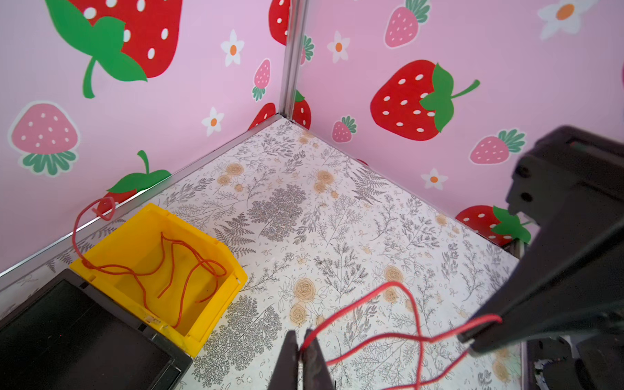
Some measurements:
Prompt: Is point (502, 187) set back farther from the camera than point (430, 279)?
A. Yes
B. No
Response: A.

Prompt: Is point (156, 169) set back farther from the camera than point (291, 63)?
A. Yes
B. No
Response: B.

Prompt: Is point (535, 117) set back farther from the camera than point (343, 117)?
A. No
B. Yes
Response: A.

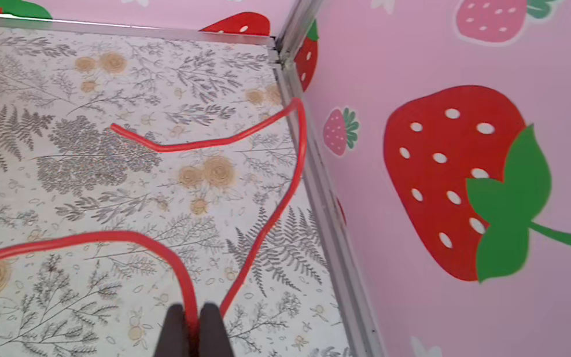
Prompt: Is point (266, 97) set back farther from the camera than point (123, 139)?
A. Yes
B. No
Response: A.

Prompt: Is point (479, 239) set back farther from the camera than point (341, 235)?
A. Yes
B. No
Response: B.

Prompt: Is point (560, 29) set back farther from the camera than point (269, 297)?
A. Yes
B. No
Response: B.

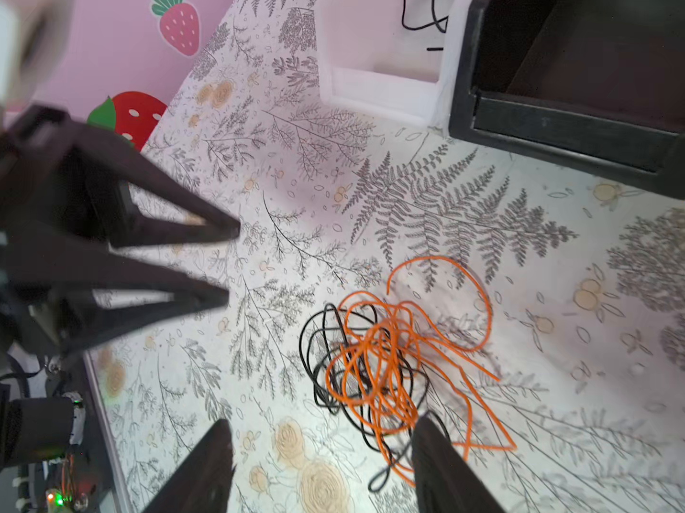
Prompt: Is point (478, 387) set back farther from the camera than point (58, 356)?
A. Yes
B. No
Response: A.

Prompt: Is point (3, 46) set back farther from the camera than point (542, 261)?
A. No
B. Yes
Response: A.

Prompt: Is point (554, 70) set back farther from the camera than point (659, 98)?
A. Yes
B. No
Response: A.

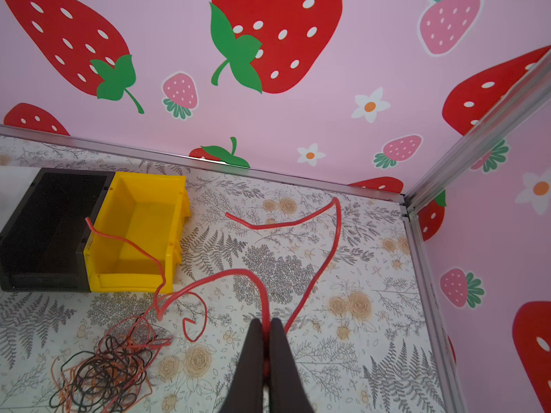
Prompt: Is point (530, 123) set back farther from the camera than point (239, 381)?
A. No
B. Yes
Response: B.

Prompt: Is point (104, 271) set back farther from the camera than point (176, 102)?
A. No
B. Yes
Response: A.

Prompt: Is point (18, 148) set back farther from the camera than point (147, 84)?
A. No
B. Yes
Response: B.

